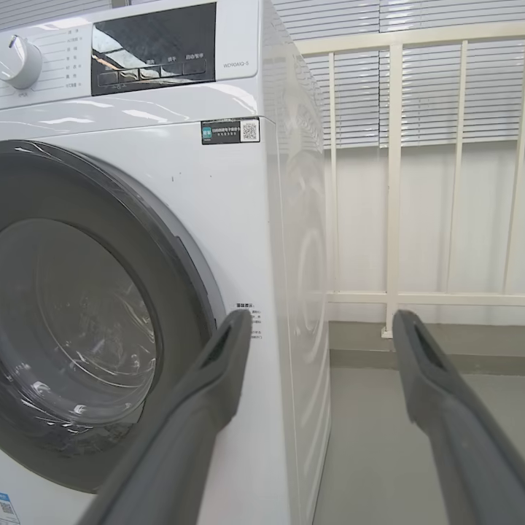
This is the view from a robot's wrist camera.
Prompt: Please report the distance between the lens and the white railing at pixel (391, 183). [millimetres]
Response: 1244 millimetres

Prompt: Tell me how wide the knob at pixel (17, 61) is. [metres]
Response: 0.051 metres

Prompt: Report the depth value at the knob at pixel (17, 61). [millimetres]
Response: 393 millimetres

